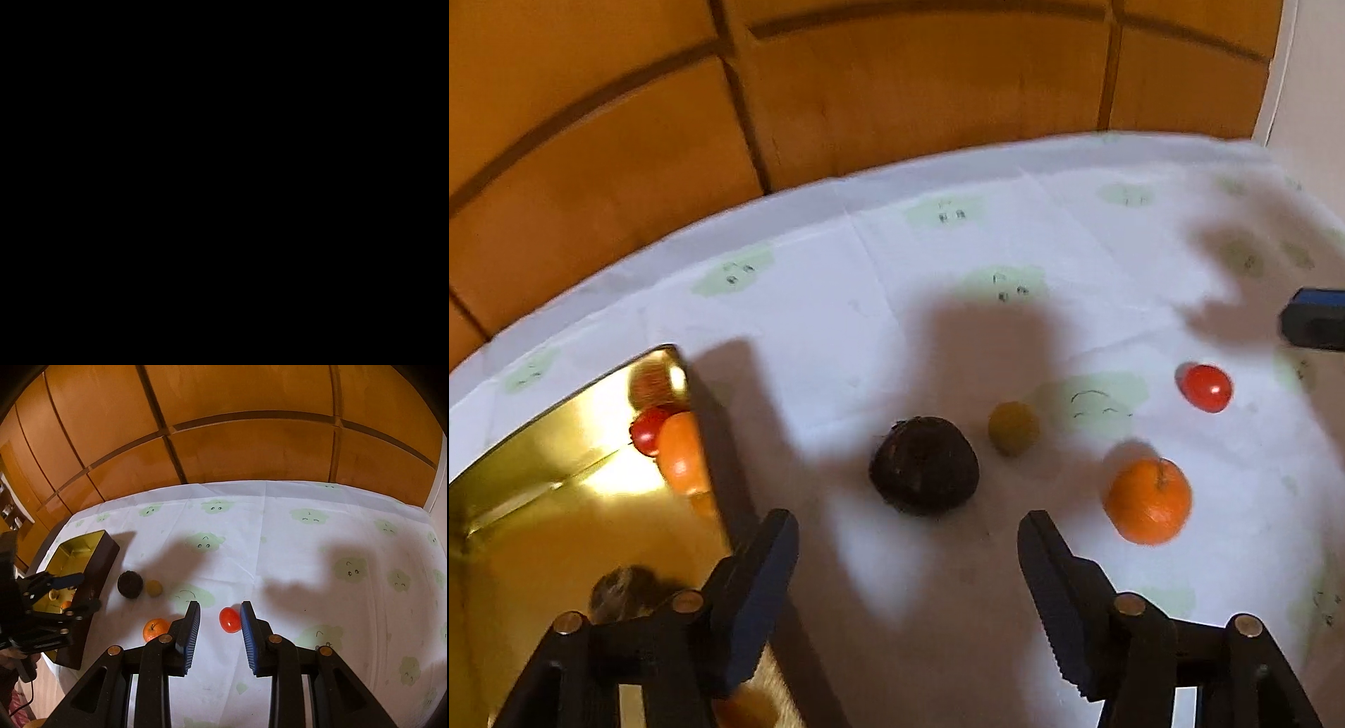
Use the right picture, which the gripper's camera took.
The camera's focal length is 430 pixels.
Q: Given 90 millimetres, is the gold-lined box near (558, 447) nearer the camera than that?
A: no
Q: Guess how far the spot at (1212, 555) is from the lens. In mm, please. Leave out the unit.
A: 155
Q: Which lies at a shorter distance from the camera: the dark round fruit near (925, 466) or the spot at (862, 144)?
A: dark round fruit near (925, 466)
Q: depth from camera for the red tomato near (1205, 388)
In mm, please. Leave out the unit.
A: 196
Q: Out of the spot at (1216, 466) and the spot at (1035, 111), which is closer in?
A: spot at (1216, 466)
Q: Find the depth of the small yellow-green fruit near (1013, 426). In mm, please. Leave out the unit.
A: 193
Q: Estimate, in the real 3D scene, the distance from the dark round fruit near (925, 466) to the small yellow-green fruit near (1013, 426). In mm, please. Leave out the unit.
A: 47
